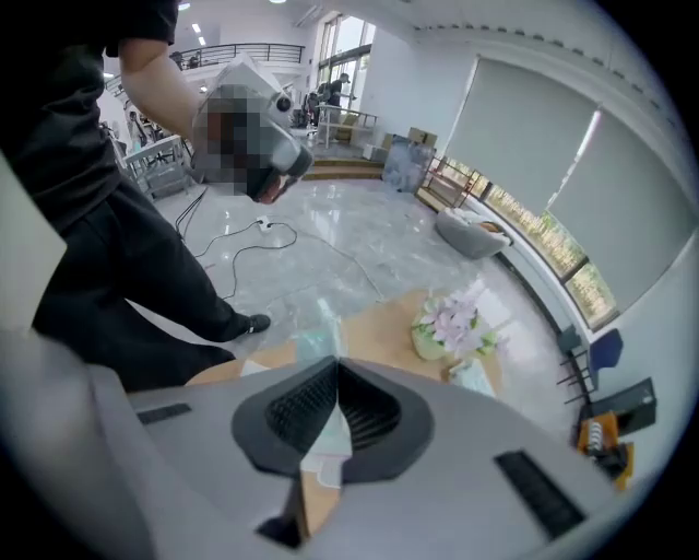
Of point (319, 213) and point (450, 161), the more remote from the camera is point (450, 161).
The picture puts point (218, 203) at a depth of 155 cm.
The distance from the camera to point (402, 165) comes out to 229 cm.
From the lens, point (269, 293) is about 101 cm away.
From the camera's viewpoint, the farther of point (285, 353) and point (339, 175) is point (339, 175).
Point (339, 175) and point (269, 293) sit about 227 cm from each other.
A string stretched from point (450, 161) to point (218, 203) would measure 353 cm.
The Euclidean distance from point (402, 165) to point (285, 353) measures 303 cm.
